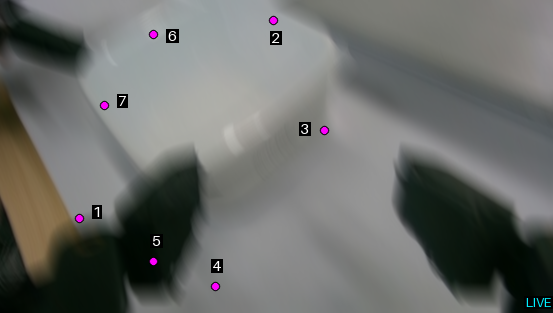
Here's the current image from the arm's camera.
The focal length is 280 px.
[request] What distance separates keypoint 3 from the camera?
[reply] 0.181 m from the camera.
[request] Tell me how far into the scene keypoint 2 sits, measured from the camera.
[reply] It's about 0.156 m away.
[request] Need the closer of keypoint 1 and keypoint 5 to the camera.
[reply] keypoint 5
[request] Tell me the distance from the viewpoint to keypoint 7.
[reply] Looks like 0.146 m.
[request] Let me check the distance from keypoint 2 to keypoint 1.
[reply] It's about 0.173 m.
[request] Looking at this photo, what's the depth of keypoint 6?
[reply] 0.166 m or so.
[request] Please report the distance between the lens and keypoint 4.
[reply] Somewhere near 0.150 m.
